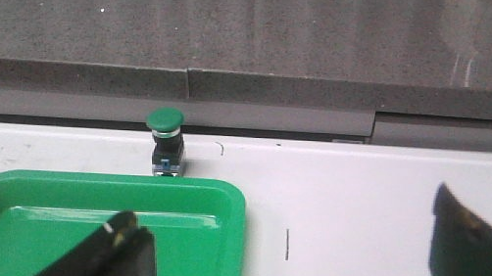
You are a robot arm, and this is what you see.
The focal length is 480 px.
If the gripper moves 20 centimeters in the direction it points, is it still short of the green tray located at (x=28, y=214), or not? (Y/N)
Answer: Y
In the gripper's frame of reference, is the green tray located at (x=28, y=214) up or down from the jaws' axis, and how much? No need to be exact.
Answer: 19 centimeters down
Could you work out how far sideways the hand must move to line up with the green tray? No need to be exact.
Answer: 25 centimeters left
